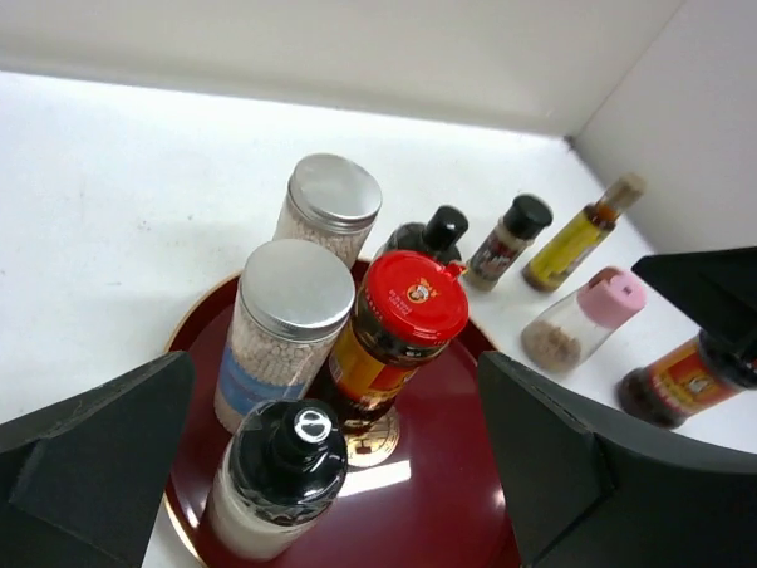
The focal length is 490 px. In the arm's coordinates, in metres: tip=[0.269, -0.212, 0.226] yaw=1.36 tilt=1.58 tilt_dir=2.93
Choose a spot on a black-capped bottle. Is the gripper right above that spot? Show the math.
Black-capped bottle: at (280, 474)
Spot straight below the gripper: (263, 479)
Error right in the image ≈ 0.007 m
Error up in the image ≈ 0.001 m
Image right, in the arm's axes = (cos(yaw), sin(yaw)) = (cos(1.36), sin(1.36)) = (0.209, 0.978)
Image up, in the arm's axes = (-sin(yaw), cos(yaw)) = (-0.978, 0.209)
Move = error right * image right + error up * image up = 0.007 * (0.209, 0.978) + 0.001 * (-0.978, 0.209) = (0.000, 0.007) m
Goal = tip + move = (0.269, -0.212) + (0.000, 0.007) = (0.269, -0.205) m
Distance to move = sqrt(0.000^2 + 0.007^2) = 0.007 m
Lined up (within 0.02 m)? 0.007 < 0.02, so yes
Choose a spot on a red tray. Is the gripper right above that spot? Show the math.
Red tray: at (426, 534)
Spot straight below the gripper: (263, 479)
Error right in the image ≈ 0.139 m
Error up in the image ≈ 0.016 m (measured parallel to the ground, though from here the point appears below the landing spot)
Image right, in the arm's axes = (cos(yaw), sin(yaw)) = (cos(1.36), sin(1.36)) = (0.209, 0.978)
Image up, in the arm's axes = (-sin(yaw), cos(yaw)) = (-0.978, 0.209)
Move = error right * image right + error up * image up = 0.139 * (0.209, 0.978) + 0.016 * (-0.978, 0.209) = (0.013, 0.139) m
Goal = tip + move = (0.269, -0.212) + (0.013, 0.139) = (0.282, -0.073) m
Distance to move = sqrt(0.013^2 + 0.139^2) = 0.140 m
Lined up (within 0.02 m)? 0.140 >= 0.02, so no
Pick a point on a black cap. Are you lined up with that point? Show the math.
Black cap: at (529, 216)
Spot straight below the gripper: (263, 479)
Error right in the image ≈ 0.215 m
Error up in the image ≈ 0.269 m
Image right, in the arm's axes = (cos(yaw), sin(yaw)) = (cos(1.36), sin(1.36)) = (0.209, 0.978)
Image up, in the arm's axes = (-sin(yaw), cos(yaw)) = (-0.978, 0.209)
Move = error right * image right + error up * image up = 0.215 * (0.209, 0.978) + 0.269 * (-0.978, 0.209) = (-0.218, 0.266) m
Goal = tip + move = (0.269, -0.212) + (-0.218, 0.266) = (0.051, 0.054) m
Distance to move = sqrt((-0.218)^2 + 0.266^2) = 0.344 m
Lined up (within 0.02 m)? 0.344 >= 0.02, so no
